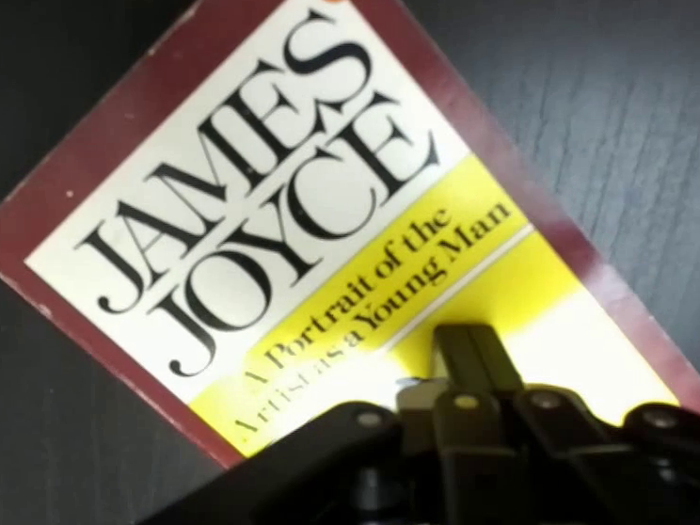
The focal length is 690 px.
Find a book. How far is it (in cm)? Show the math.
Location: (283, 210)
Opposite edges: (222, 462), (519, 155)
Size in the image = √((519 - 222)² + (462 - 155)²) = 427 px
True size ≈ 10.7 cm
Distance = focal length × true size / size in the image = 690 × 10.7 / 427 = 17.3 cm
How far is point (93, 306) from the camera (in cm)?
16.6
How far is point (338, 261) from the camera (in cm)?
16.3
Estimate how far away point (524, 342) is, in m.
0.17
